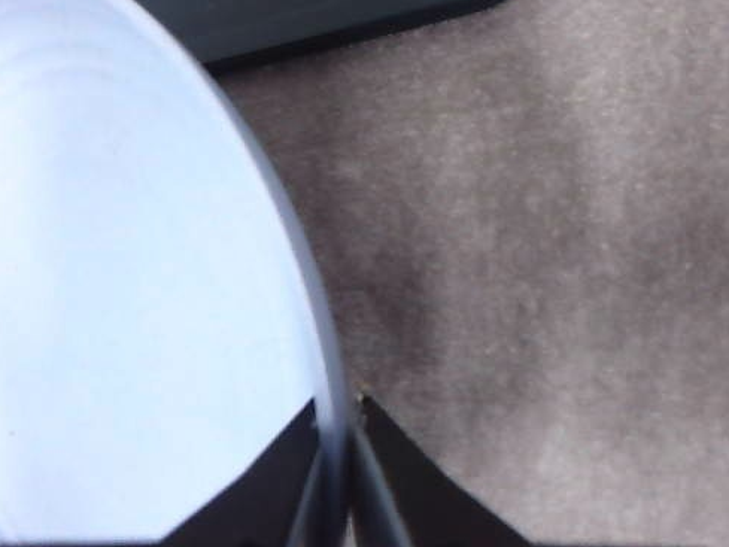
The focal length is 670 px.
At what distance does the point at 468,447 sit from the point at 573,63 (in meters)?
0.111

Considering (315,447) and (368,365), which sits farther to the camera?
(368,365)

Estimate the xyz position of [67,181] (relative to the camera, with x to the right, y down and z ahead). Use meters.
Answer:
(-0.082, -0.025, 0.183)

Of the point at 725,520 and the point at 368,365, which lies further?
the point at 368,365

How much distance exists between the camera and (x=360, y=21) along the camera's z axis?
212 millimetres

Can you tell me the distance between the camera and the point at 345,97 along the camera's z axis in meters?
0.221

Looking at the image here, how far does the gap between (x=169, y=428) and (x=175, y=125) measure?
0.079 m

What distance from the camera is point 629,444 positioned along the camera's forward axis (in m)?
0.172

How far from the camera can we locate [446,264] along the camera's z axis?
0.200 metres

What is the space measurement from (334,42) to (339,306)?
0.283 feet

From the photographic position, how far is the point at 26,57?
0.576 feet

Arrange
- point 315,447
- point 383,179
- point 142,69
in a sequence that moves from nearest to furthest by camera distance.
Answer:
point 315,447 < point 142,69 < point 383,179

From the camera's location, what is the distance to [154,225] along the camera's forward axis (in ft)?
0.556

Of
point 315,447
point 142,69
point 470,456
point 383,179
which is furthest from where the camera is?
point 383,179

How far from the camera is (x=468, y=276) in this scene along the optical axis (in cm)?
19.6

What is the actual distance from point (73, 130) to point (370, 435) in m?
0.122

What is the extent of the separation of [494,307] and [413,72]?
0.255 ft

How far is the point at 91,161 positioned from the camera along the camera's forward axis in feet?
0.579

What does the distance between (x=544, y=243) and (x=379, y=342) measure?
58 mm

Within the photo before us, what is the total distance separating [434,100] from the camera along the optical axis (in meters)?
0.206

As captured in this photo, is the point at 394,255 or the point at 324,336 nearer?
the point at 324,336

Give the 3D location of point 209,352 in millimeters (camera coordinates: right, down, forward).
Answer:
(-39, 20, 167)

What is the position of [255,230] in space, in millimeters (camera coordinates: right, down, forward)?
(-25, -10, 151)
